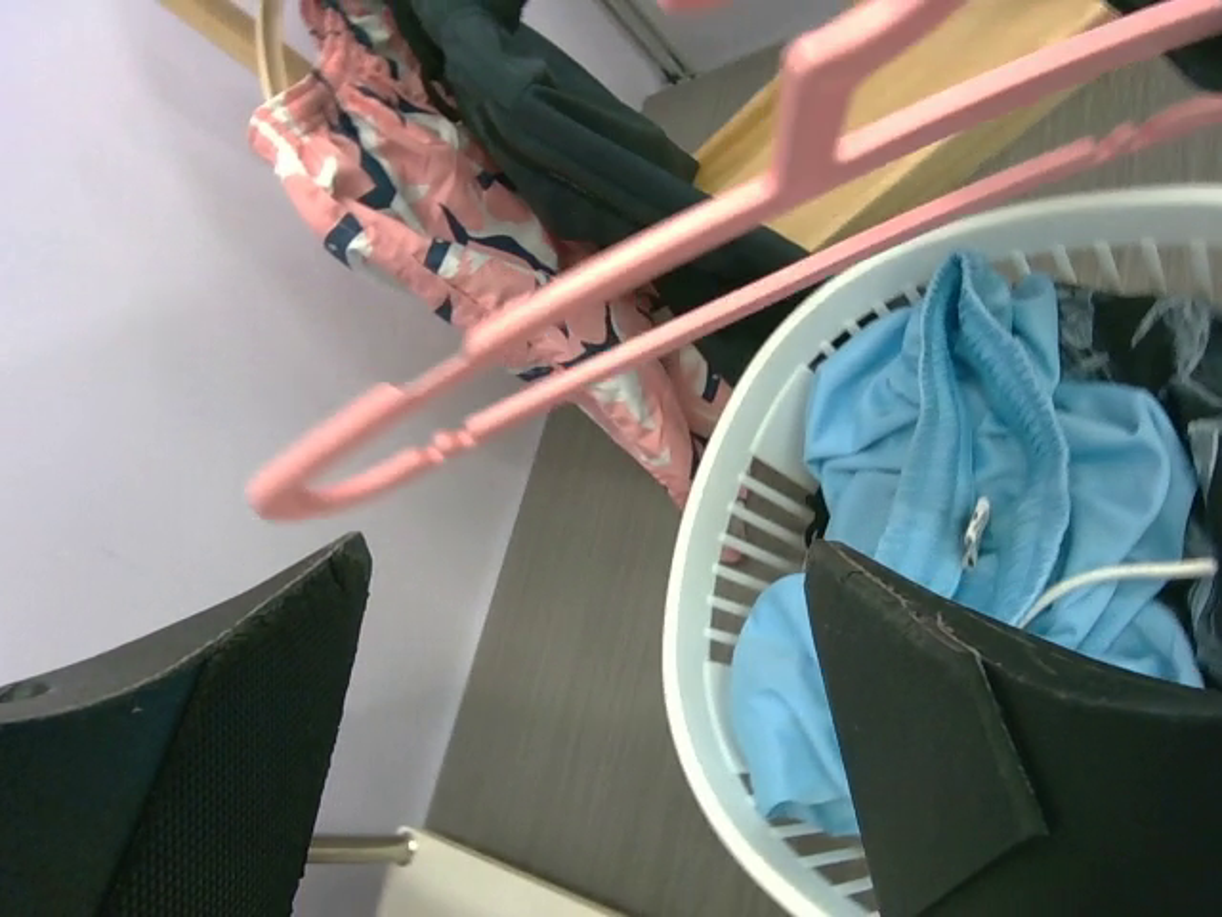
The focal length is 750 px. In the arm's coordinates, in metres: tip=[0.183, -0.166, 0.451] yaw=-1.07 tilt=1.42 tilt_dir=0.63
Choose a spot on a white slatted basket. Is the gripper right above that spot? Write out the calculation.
White slatted basket: at (1152, 239)
Spot straight below the gripper: (1091, 755)
Error right in the picture ≈ 0.122 m
Error up in the picture ≈ 0.237 m
Picture right, in the arm's axes = (cos(yaw), sin(yaw)) = (cos(-1.07), sin(-1.07)) = (0.480, -0.877)
Picture up, in the arm's axes = (-sin(yaw), cos(yaw)) = (0.877, 0.480)
Move = error right · picture right + error up · picture up = 0.122 · (0.480, -0.877) + 0.237 · (0.877, 0.480) = (0.266, 0.007) m
Target = tip + move = (0.183, -0.166) + (0.266, 0.007) = (0.449, -0.159) m
Distance to move = √(0.266² + 0.007²) = 0.266 m
Lined up (within 0.02 m)? 0.266 ≥ 0.02, so no
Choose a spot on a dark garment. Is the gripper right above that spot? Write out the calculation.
Dark garment: at (600, 172)
Spot straight below the gripper: (1091, 755)
Error right in the picture ≈ -0.120 m
Error up in the picture ≈ 0.321 m
Picture right, in the arm's axes = (cos(yaw), sin(yaw)) = (cos(-1.07), sin(-1.07)) = (0.480, -0.877)
Picture up, in the arm's axes = (-sin(yaw), cos(yaw)) = (0.877, 0.480)
Move = error right · picture right + error up · picture up = -0.120 · (0.480, -0.877) + 0.321 · (0.877, 0.480) = (0.224, 0.259) m
Target = tip + move = (0.183, -0.166) + (0.224, 0.259) = (0.407, 0.093) m
Distance to move = √(0.224² + 0.259²) = 0.342 m
Lined up (within 0.02 m)? 0.342 ≥ 0.02, so no
